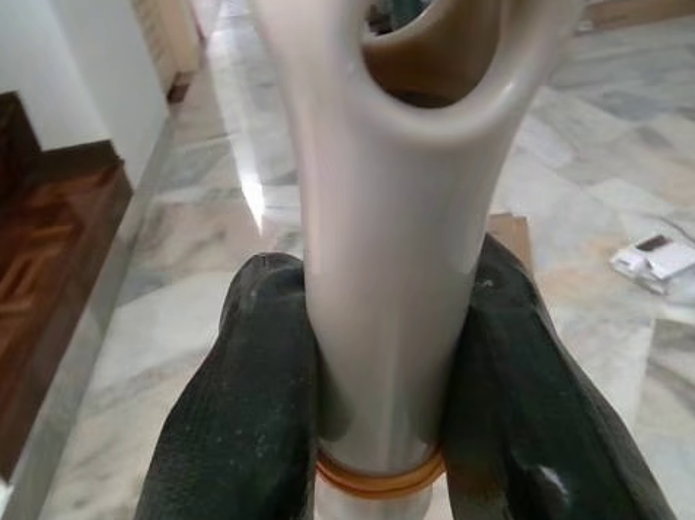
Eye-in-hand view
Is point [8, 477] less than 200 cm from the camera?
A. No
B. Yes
B.

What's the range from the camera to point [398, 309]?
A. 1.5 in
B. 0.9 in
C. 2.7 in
C.

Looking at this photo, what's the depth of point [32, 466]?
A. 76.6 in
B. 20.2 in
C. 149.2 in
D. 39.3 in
D.

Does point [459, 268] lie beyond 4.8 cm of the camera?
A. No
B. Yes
B.

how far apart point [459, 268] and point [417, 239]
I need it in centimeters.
0.8 cm

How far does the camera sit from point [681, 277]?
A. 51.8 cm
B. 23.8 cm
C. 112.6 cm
C.

